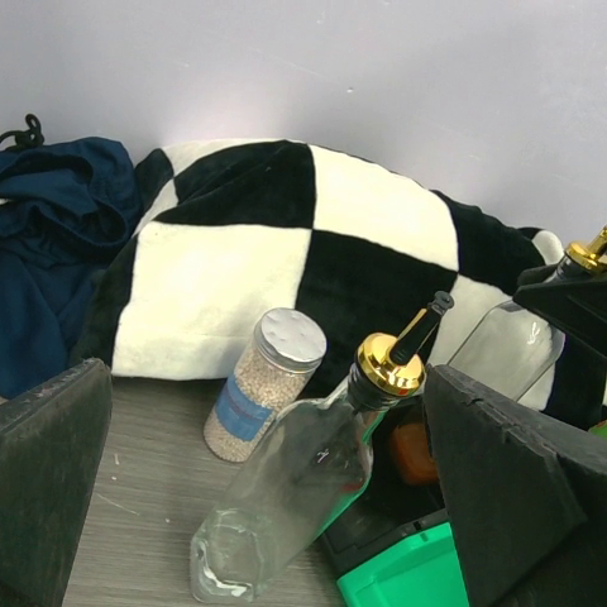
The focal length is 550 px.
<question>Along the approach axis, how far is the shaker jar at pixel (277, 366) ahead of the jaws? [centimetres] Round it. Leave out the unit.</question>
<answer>15</answer>
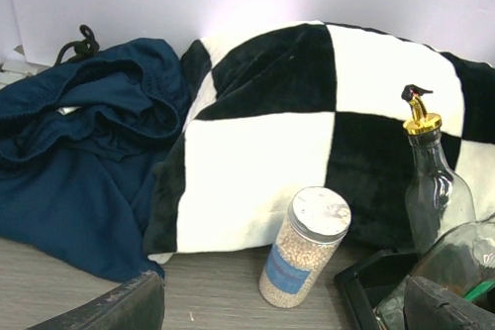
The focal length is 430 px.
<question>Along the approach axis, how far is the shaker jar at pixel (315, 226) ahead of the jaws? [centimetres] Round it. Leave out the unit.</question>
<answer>16</answer>
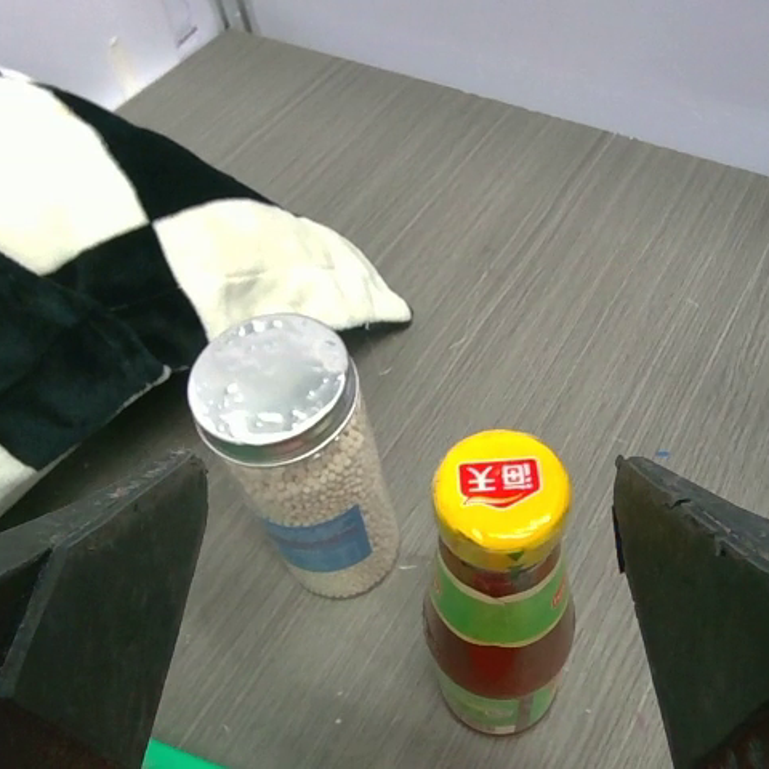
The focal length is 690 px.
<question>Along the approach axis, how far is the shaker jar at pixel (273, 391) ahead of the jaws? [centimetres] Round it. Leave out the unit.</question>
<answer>7</answer>
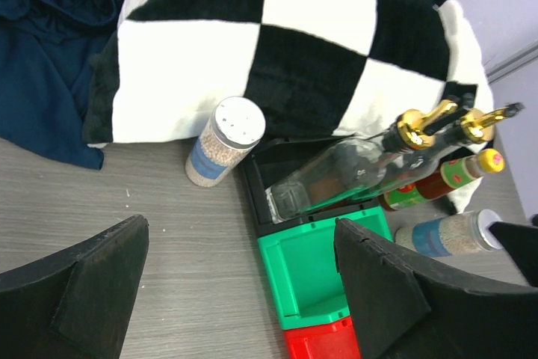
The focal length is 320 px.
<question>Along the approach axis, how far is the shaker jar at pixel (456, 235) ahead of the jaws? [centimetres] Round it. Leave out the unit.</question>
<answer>15</answer>
